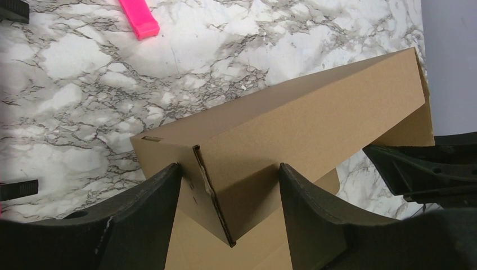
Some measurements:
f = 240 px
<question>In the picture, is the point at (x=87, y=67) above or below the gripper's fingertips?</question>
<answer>In the picture, the point at (x=87, y=67) is above the gripper's fingertips.</answer>
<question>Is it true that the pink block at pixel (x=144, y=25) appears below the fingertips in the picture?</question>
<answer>No.</answer>
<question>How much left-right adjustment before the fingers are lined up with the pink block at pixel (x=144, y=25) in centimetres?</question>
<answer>I need to move sideways to line up with the pink block at pixel (x=144, y=25), and the move is 10cm to the left.</answer>
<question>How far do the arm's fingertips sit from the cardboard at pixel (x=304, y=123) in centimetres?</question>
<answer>The cardboard at pixel (x=304, y=123) lies roughly 6cm from the fingertips.</answer>
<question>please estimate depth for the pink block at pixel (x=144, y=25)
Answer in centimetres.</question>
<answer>The pink block at pixel (x=144, y=25) is at a depth of 26cm.</answer>
